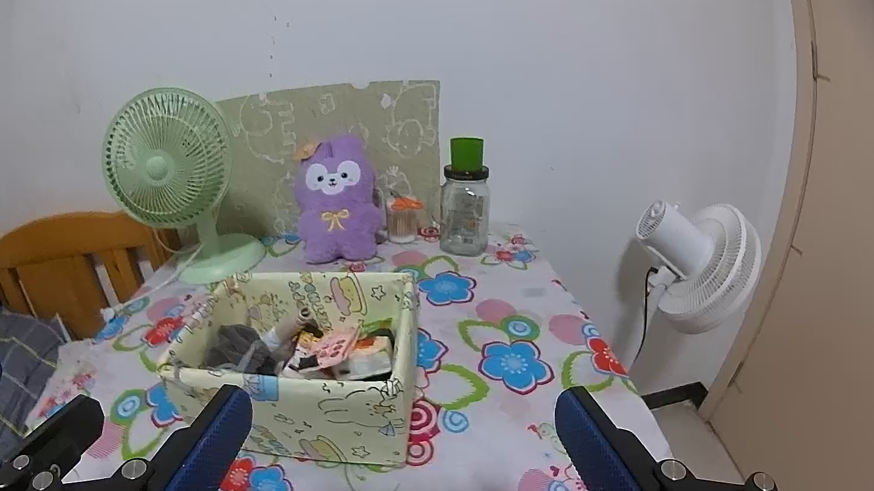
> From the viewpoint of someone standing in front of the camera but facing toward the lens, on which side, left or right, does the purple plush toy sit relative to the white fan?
Right
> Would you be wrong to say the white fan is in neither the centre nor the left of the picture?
No
